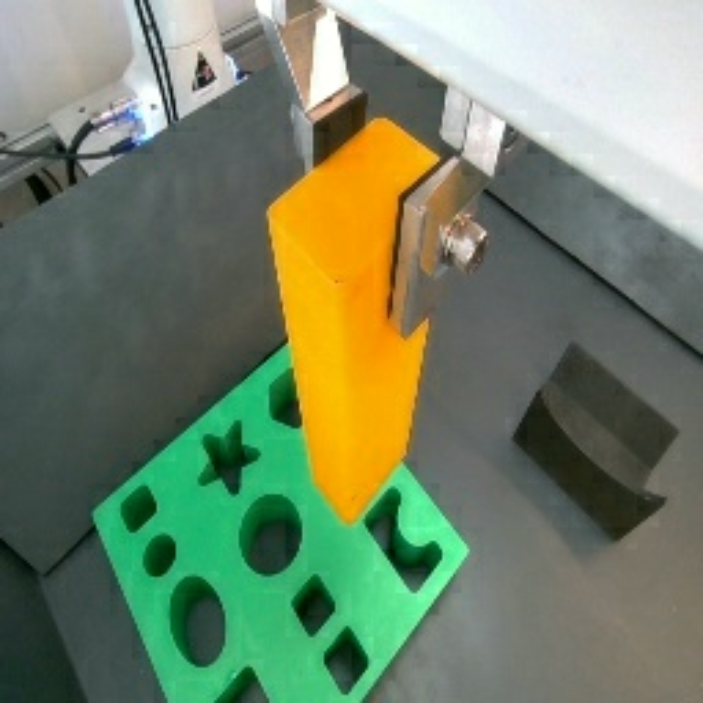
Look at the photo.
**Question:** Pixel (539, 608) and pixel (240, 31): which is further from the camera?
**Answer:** pixel (240, 31)

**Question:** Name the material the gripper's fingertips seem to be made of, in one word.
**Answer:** Metal

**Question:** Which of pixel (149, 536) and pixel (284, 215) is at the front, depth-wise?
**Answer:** pixel (284, 215)

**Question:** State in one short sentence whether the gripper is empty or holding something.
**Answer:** The gripper is holding an orange block.

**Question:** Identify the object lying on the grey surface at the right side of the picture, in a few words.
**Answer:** A dark block with a curved cutout

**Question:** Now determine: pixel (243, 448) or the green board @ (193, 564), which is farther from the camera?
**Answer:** pixel (243, 448)

